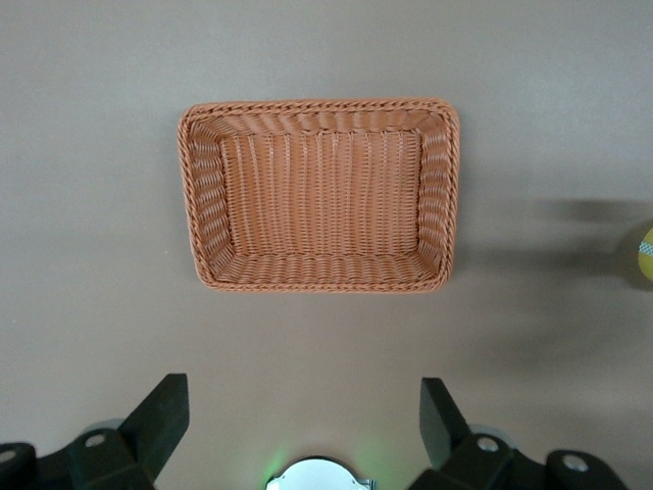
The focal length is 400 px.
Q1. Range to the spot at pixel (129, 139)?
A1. 553 millimetres

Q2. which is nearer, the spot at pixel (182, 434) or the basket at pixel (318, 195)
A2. the spot at pixel (182, 434)

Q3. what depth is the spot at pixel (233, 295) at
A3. 614 millimetres

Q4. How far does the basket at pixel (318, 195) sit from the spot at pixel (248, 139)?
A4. 123 millimetres

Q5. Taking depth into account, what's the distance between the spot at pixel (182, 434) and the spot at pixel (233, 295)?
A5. 475 millimetres

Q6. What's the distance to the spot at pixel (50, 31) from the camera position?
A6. 518 millimetres

